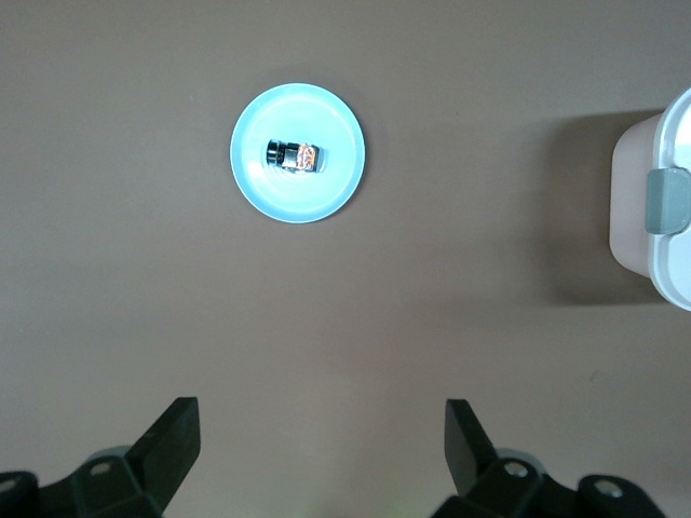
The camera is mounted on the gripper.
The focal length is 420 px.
Roughly how far is the surface at (x=530, y=384) from the surface at (x=261, y=196) in the actual scene? -> 18.7 inches
Q: distance between the surface at (x=156, y=272) and the surface at (x=673, y=452)? -> 31.9 inches
Estimate how far from the lens the surface at (x=622, y=82) is. -> 21.2 inches
Is the surface at (x=673, y=452) at less than 10 inches from the camera? -> no
Find the depth of the surface at (x=510, y=422). -> 24.5 inches
What's the depth to the surface at (x=156, y=272)? -> 24.7 inches
